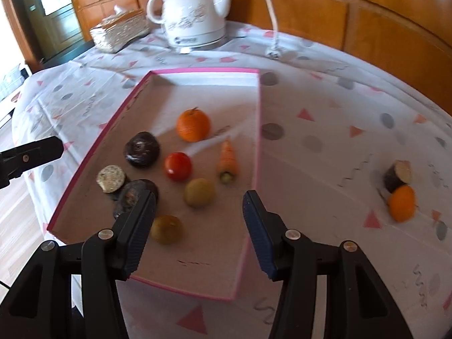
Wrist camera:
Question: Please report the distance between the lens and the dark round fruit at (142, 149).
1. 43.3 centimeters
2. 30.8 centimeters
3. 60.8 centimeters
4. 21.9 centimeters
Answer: 4

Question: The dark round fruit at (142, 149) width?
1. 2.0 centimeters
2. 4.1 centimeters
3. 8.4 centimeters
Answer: 2

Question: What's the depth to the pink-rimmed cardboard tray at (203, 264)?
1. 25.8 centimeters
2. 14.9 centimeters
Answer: 2

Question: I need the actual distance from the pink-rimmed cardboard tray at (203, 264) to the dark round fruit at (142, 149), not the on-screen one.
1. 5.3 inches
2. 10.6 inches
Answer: 1

